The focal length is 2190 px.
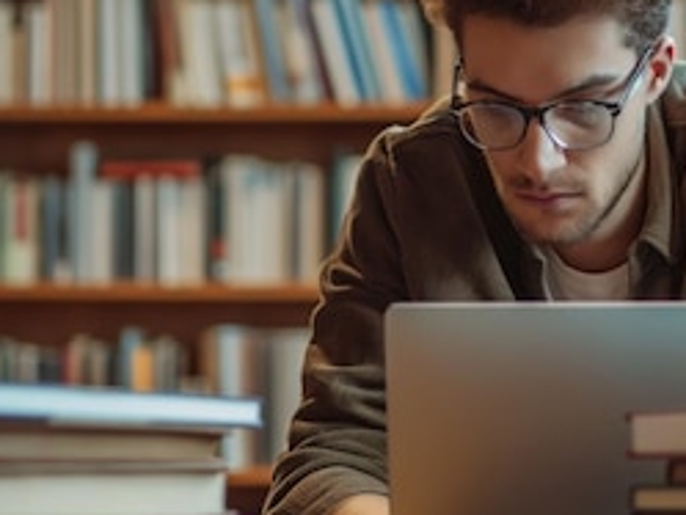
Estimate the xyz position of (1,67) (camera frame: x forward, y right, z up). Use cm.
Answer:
(435, -67, 37)

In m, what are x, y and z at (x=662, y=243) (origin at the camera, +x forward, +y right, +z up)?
(2.03, 0.30, 0.01)

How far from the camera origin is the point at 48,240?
435 cm

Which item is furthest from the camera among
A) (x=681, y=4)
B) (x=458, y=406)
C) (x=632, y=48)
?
(x=681, y=4)

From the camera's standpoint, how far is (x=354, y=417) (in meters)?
2.05

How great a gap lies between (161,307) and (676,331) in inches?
125

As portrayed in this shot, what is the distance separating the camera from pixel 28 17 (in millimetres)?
4352

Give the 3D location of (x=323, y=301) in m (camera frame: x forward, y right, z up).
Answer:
(2.16, -0.02, -0.04)

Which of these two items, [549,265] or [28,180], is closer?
[549,265]

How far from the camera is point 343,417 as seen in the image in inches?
81.0

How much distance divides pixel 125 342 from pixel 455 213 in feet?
7.73

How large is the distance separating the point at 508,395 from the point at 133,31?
3.05m

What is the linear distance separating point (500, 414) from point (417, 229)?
0.70 meters

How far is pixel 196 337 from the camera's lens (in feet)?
14.6

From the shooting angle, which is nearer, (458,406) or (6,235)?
(458,406)

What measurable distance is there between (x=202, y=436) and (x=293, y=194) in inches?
125

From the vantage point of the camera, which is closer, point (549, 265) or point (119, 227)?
point (549, 265)

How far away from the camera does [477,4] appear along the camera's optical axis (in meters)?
1.86

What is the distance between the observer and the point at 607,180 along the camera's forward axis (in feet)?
6.41

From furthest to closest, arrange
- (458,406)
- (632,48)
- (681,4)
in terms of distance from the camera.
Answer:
(681,4) > (632,48) > (458,406)

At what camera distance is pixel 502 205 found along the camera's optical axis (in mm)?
2084

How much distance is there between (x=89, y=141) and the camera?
4.51 m

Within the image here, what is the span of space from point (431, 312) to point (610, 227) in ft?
2.24
